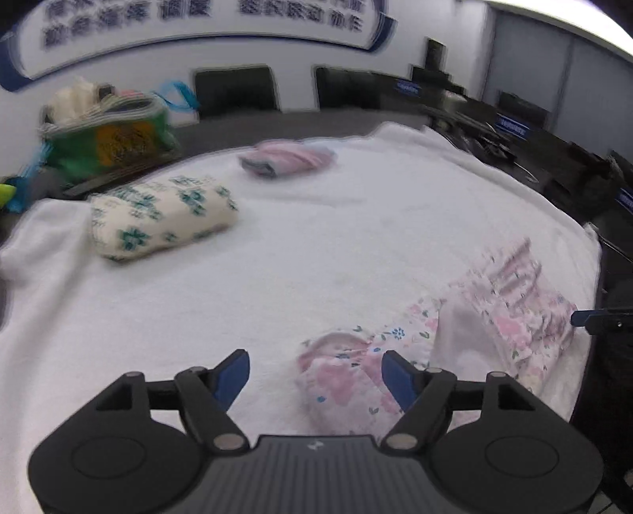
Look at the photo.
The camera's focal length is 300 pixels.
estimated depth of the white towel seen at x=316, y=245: 335 mm
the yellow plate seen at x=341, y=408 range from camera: not in the image
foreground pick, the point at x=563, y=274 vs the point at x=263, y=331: the point at x=263, y=331
